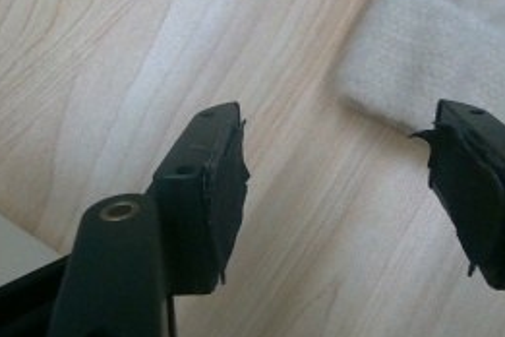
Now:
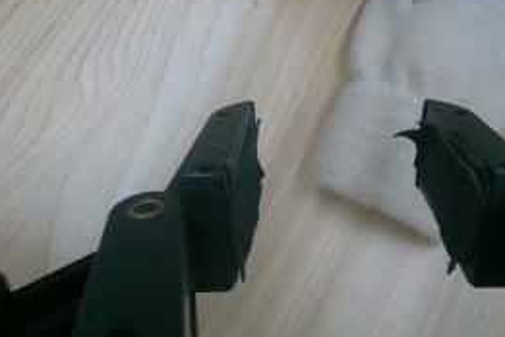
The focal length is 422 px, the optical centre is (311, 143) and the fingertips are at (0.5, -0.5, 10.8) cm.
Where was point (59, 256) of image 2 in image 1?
[65, 158]
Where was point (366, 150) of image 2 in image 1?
[397, 61]
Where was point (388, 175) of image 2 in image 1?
[420, 87]
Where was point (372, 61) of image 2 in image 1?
out of view
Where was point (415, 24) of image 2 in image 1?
out of view
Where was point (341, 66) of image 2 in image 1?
out of view
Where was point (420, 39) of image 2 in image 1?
out of view
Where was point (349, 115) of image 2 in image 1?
[380, 24]
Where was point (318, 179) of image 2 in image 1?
[343, 89]
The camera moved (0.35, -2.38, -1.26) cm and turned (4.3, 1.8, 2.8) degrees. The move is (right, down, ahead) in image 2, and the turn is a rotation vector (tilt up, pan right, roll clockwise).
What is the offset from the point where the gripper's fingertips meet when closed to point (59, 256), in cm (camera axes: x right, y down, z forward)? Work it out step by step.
In image 1: (65, 158)
Lens distortion: small
Without the rotation = (65, 158) rotated by (-4.3, -1.8, -2.8) degrees = (47, 203)
Parallax in y = 203 - 256 = -53 px
Pixels from centre = 203 - 143 = 60 px
Depth = (focal length * move down - pixels from centre * move ahead) / parallax = (422 * (-2.38) - 60 * (-1.26)) / (-53) = (-1004.36 - (-75.6)) / (-53) = -928.76 / (-53) = 17.5 cm
Right of the camera = (x - centre x) * depth / focal length = (59 - 311) * 17.5 / 422 = -10.5 cm
Down from the camera = (y - centre y) * depth / focal length = (256 - 143) * 17.5 / 422 = 4.7 cm
From the fingertips = (right, down, depth) - fingertips = (-10.5, 4.7, 17.5) - (0.5, -0.5, 10.8) = (-11.0, 5.2, 6.7) cm
If I closed now, would that point be between the fingertips? no
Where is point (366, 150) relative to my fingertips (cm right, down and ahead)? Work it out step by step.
In image 1: (397, 61)
Lens distortion: small
Without the rotation = (397, 61) rotated by (-4.3, -1.8, -2.8) degrees = (379, 90)
Parallax in y = 90 - 150 = -60 px
Pixels from centre = 90 - 143 = -53 px
Depth = (focal length * move down - pixels from centre * move ahead) / parallax = (422 * (-2.38) - (-53) * (-1.26)) / (-60) = (-1004.36 - 66.78) / (-60) = -1071.14 / (-60) = 17.9 cm
Right of the camera = (x - centre x) * depth / focal length = (366 - 311) * 17.9 / 422 = 2.3 cm
Down from the camera = (y - centre y) * depth / focal length = (150 - 143) * 17.9 / 422 = 0.3 cm
From the fingertips = (right, down, depth) - fingertips = (2.3, 0.3, 17.9) - (0.5, -0.5, 10.8) = (1.8, 0.8, 7.1) cm
If I closed now, would that point be between the fingertips? no
